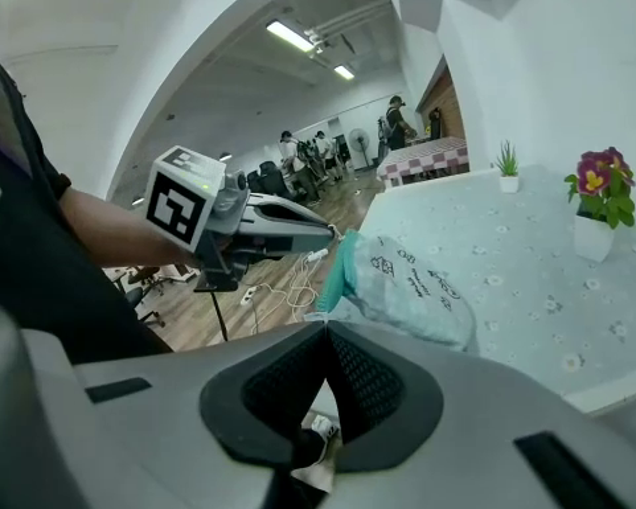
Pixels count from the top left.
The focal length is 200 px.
Which one is more distant from the lens: pixel (277, 356) or pixel (492, 275)?
pixel (492, 275)
At what distance from the camera does pixel (358, 105) appear? A rough figure will do. Don't use digits.
four hundred sixteen centimetres
Checking: how far is pixel (411, 136) from my camera right now? A rough figure will do. Don't use digits.
three hundred twenty-nine centimetres
At what distance from the camera does pixel (279, 187) appear? A rough figure will do. Don't use digits.
three hundred twenty-five centimetres
What's the depth to pixel (435, 74)? A rough figure will do. Don't use digits.
one hundred twenty-four centimetres
How much is the distance from pixel (277, 356) to pixel (435, 74)? A rough figure will do. Don't use digits.
two hundred thirty-seven centimetres
